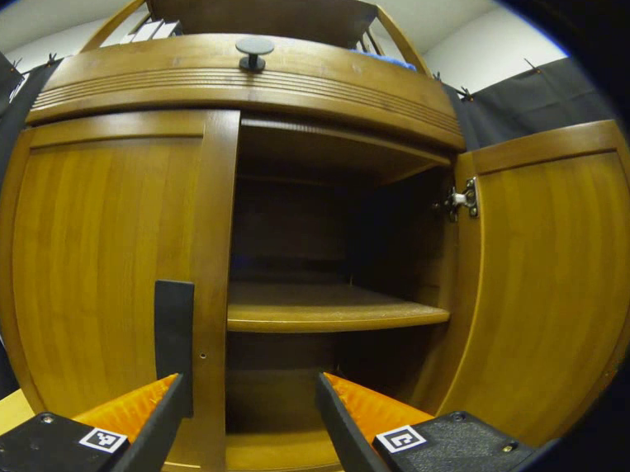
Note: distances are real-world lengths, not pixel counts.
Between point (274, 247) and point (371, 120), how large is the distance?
15.20 inches

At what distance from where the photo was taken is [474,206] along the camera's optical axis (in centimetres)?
26.5

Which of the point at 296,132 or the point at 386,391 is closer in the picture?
the point at 296,132

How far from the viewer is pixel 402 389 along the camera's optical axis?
0.333m

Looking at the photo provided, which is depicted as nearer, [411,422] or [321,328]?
[411,422]

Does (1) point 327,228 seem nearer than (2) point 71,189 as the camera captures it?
No

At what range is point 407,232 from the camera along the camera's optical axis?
40.3 cm

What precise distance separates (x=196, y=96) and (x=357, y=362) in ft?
1.917

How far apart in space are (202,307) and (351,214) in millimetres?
468

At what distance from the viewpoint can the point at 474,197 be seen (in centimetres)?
26.4

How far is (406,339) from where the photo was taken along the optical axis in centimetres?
36.5

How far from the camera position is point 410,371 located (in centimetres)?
33.1

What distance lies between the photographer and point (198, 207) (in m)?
0.201

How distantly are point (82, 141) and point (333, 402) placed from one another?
0.313m

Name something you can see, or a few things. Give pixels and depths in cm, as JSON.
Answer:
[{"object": "wooden shoe cabinet", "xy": [255, 81], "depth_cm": 21.9}, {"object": "shelf", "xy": [329, 316], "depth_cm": 24.6}, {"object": "black bar handle", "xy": [173, 328], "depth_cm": 15.5}]

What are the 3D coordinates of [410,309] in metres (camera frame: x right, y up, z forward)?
(0.124, -0.099, 0.305)

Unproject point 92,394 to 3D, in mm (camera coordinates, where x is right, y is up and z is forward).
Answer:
(-214, -188, 148)

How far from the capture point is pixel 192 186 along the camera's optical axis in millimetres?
201
